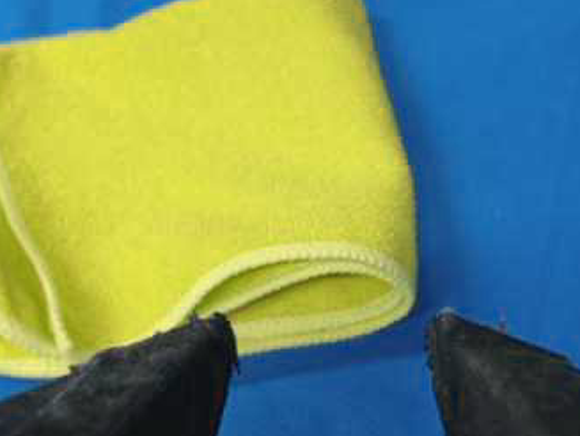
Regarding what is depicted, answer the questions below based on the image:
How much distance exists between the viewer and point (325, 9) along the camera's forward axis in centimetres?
41.8

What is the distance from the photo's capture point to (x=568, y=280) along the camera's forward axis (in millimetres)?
351

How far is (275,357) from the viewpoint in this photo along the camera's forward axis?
1.152 ft

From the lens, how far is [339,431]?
1.082 feet

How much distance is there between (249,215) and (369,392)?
66mm

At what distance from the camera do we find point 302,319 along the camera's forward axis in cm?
34.8

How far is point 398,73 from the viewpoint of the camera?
424 mm

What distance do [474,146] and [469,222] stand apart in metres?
0.03

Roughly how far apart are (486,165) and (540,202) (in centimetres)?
2.4

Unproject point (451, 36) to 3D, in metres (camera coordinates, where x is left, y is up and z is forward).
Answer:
(-0.060, 0.068, 0.434)

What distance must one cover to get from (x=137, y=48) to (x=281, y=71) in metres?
0.06

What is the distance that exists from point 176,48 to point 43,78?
50 mm

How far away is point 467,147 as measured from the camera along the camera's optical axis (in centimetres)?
39.4

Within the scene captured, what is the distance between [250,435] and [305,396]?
0.066ft

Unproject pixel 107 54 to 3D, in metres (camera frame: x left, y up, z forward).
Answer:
(0.066, 0.059, 0.428)

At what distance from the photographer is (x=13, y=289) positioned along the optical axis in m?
0.35

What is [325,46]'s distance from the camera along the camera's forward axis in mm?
405

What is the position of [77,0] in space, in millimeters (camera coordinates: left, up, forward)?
(87, 89, 484)
